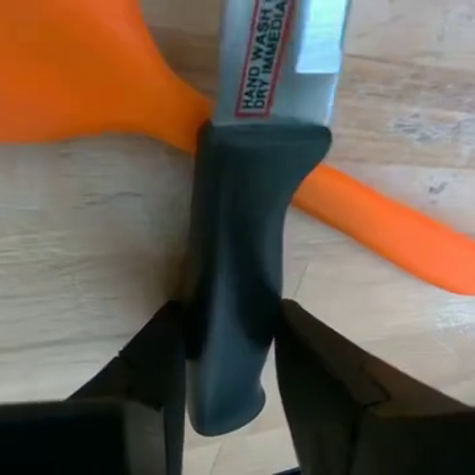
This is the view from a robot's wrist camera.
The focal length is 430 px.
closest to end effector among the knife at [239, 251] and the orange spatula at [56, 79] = The knife
